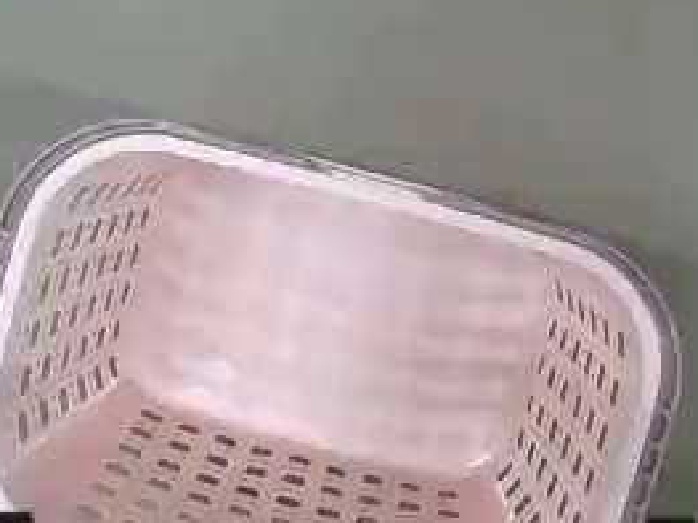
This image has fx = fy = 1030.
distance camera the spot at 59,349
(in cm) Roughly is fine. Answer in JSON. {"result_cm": 52}
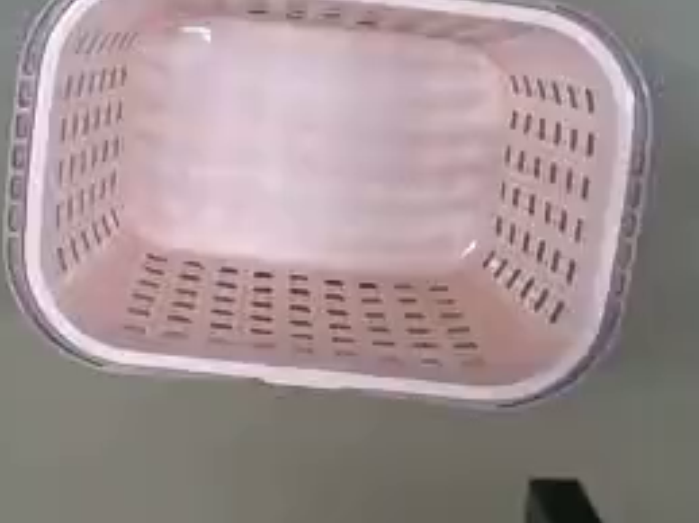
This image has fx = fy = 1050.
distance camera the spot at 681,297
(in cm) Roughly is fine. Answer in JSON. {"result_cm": 71}
